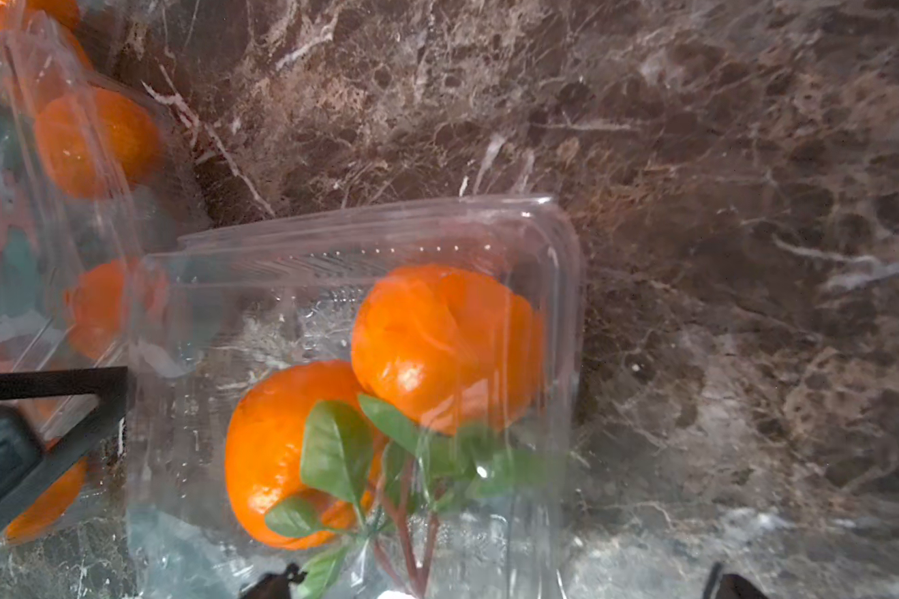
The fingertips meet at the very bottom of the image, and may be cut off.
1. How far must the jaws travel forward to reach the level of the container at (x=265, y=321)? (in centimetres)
about 15.6 cm
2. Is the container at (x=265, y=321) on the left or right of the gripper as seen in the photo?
left
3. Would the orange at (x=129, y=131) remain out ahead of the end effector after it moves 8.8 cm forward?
yes
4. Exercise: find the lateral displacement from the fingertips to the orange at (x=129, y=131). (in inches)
left: 7.6 in
